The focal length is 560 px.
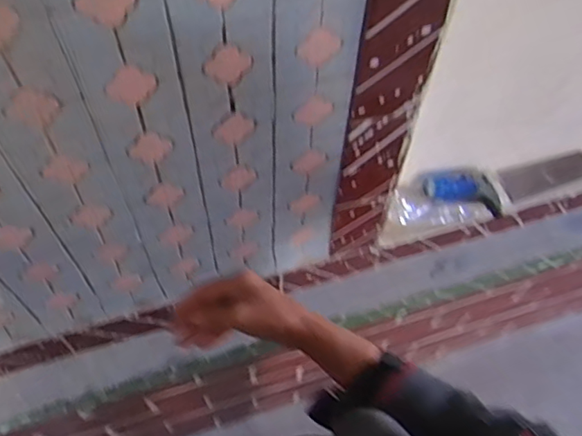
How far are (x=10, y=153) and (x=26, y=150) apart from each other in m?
0.012

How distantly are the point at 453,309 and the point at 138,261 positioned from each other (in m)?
0.778

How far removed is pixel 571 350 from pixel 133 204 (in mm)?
1400

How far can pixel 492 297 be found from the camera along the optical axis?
1216 mm

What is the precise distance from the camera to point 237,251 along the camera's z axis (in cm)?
71.1

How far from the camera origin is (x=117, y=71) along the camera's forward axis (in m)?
0.421

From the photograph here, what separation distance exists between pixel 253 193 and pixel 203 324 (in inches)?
5.98

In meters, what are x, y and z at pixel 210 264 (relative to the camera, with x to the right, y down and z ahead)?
(-0.102, 0.058, 0.703)

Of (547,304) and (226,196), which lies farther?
(547,304)

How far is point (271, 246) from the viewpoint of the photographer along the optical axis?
0.730 meters

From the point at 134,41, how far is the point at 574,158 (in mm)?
731

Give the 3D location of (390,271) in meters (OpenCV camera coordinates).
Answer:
(0.154, 0.083, 0.866)

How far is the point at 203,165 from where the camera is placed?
54.8cm

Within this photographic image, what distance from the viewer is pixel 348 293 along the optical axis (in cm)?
88.8

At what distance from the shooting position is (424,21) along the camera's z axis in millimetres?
467

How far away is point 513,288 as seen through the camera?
3.932 feet

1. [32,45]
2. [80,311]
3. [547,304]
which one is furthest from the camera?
[547,304]

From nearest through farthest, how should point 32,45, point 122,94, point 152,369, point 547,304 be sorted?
1. point 32,45
2. point 122,94
3. point 152,369
4. point 547,304

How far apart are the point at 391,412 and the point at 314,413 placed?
0.104 metres

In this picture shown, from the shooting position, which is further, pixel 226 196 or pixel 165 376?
pixel 165 376

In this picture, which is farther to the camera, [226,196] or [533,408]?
[533,408]

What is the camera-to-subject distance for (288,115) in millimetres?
525

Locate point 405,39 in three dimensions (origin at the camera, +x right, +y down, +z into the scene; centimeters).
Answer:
(9.7, -15.1, 47.5)
